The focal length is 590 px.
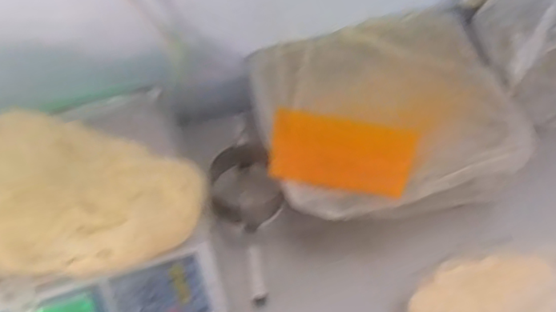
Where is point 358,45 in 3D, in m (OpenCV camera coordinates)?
(0.116, -0.159, 0.842)

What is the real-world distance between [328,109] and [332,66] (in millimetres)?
77

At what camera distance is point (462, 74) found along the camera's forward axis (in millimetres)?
805

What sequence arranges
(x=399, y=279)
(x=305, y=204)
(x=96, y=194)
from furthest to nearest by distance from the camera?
1. (x=399, y=279)
2. (x=305, y=204)
3. (x=96, y=194)

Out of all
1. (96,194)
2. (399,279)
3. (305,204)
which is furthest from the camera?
(399,279)

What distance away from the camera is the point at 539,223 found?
2.504 feet

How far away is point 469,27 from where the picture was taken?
2.790 ft

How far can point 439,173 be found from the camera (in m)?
0.732

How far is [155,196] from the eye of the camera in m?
0.651

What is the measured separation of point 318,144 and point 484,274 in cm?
25.0

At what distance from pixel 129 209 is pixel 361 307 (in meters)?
0.349

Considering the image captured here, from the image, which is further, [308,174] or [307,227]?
[307,227]

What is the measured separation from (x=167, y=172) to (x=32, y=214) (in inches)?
5.89

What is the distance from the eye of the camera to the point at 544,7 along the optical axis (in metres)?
0.772

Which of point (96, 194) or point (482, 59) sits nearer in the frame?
point (96, 194)

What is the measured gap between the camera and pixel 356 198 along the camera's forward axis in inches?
28.48

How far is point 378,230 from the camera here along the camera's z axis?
80.4 cm

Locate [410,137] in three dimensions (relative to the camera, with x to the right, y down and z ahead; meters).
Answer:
(0.170, -0.024, 0.750)

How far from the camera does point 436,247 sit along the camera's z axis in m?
0.792

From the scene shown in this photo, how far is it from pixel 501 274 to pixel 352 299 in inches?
8.15

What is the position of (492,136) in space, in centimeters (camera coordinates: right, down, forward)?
(27.6, -2.5, 75.5)

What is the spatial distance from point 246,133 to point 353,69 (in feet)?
0.602

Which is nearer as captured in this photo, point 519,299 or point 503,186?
point 519,299
